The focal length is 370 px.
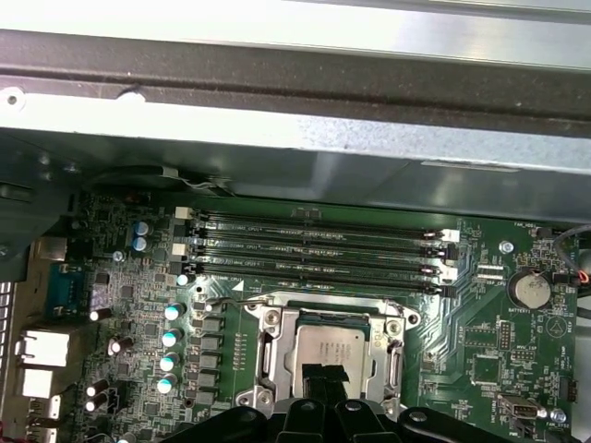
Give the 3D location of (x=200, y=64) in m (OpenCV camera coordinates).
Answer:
(-0.017, -0.030, 0.067)

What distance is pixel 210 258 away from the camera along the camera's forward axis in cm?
21.4

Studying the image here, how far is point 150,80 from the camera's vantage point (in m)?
0.07

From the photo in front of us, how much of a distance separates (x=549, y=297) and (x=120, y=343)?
0.815ft

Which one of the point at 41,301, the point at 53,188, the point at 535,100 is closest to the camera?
the point at 535,100

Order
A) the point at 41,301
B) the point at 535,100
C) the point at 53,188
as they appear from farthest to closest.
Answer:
the point at 41,301 → the point at 53,188 → the point at 535,100

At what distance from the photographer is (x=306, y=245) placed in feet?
0.70

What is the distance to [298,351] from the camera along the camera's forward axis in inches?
8.05

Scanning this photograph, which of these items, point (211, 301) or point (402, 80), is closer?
point (402, 80)

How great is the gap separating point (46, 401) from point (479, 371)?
0.798ft

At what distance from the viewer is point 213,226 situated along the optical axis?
0.704 ft

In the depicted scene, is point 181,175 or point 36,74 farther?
point 181,175

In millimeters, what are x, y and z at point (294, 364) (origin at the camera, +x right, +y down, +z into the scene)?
(0, 77, 204)

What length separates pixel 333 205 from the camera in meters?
0.21

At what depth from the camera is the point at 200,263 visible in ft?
0.70

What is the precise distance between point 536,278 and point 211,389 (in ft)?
0.65

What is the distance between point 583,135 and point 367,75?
0.04 meters

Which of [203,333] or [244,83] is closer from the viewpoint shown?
[244,83]

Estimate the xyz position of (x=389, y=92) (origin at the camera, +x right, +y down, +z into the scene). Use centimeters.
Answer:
(1.7, -2.5, 6.7)

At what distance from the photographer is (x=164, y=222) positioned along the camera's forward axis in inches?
8.54

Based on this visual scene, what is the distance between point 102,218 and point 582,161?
226 mm

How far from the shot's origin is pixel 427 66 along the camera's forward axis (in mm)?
67

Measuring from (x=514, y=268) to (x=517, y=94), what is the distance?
17.8 centimetres
